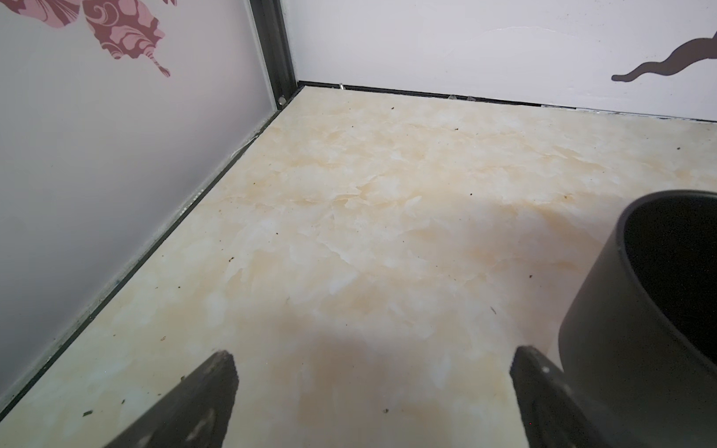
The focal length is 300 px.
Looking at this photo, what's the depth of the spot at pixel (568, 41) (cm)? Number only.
33.7

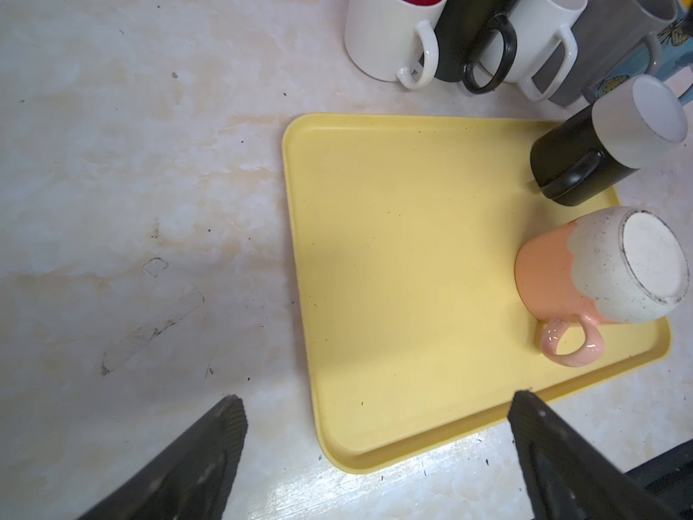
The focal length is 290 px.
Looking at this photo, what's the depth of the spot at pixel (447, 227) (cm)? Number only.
27.2

